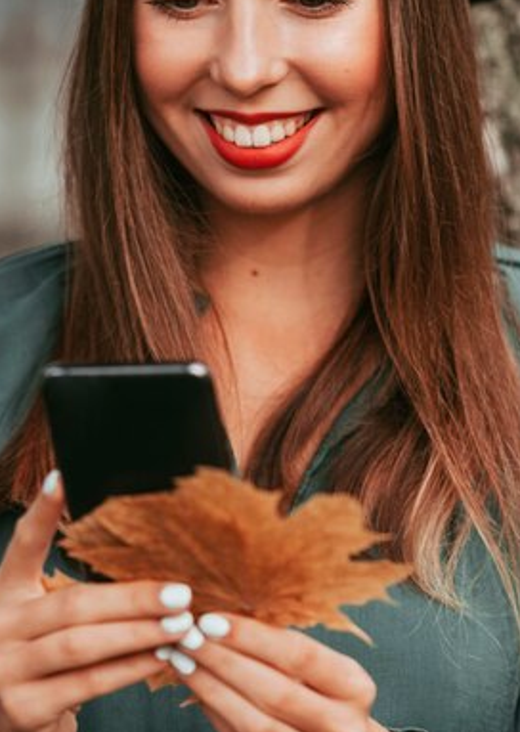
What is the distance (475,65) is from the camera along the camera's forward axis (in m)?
2.57

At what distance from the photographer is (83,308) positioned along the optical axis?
2629mm

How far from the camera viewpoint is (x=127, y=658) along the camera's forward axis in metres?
2.03

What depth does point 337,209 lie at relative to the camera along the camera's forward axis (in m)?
2.65

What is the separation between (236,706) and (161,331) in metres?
0.67

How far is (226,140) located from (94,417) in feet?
1.91

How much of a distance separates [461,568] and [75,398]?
0.71m

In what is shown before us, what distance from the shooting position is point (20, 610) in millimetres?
2053

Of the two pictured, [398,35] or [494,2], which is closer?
[398,35]

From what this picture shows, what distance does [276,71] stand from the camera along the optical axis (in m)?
2.37

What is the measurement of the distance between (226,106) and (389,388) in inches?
16.0

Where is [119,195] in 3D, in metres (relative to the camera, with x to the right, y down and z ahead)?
(-0.16, -0.20, 2.56)

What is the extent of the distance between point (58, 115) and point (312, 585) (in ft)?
3.19

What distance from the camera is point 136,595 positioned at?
1.98 metres

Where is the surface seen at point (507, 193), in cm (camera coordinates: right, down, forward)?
(37, -26, 331)

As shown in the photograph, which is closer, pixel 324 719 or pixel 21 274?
pixel 324 719

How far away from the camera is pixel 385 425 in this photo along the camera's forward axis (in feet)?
8.41

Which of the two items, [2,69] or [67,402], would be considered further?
[2,69]

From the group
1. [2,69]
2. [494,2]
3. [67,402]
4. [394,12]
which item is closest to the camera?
[67,402]

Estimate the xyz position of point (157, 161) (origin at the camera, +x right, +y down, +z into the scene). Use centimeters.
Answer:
(-12, -24, 259)

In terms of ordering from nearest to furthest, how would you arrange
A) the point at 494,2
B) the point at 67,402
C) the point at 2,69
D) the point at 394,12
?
the point at 67,402
the point at 394,12
the point at 494,2
the point at 2,69

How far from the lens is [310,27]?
93.9 inches

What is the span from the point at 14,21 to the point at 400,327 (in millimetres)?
14927
